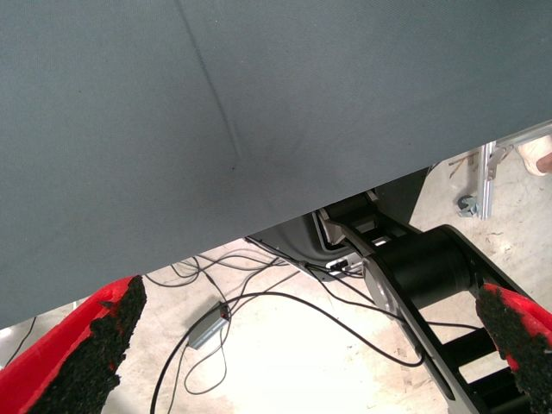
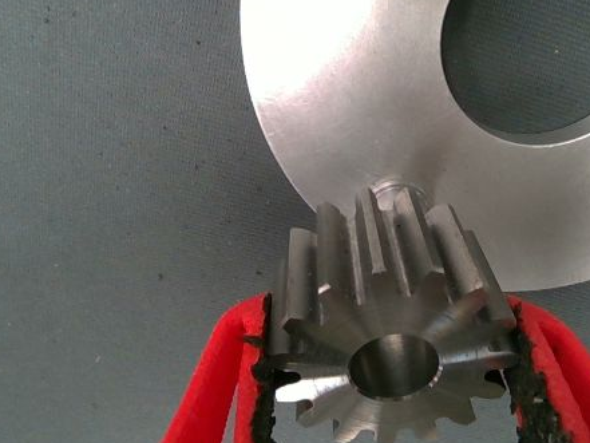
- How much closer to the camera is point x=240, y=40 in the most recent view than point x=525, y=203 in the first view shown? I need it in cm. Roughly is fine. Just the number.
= 162
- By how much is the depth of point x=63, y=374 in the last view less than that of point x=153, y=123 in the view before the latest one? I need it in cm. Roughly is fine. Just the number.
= 6
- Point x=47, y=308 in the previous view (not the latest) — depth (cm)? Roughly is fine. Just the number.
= 29
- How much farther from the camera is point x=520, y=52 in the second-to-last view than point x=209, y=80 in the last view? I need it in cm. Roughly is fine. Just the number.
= 16
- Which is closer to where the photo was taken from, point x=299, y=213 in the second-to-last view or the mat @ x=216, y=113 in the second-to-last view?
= mat @ x=216, y=113 in the second-to-last view
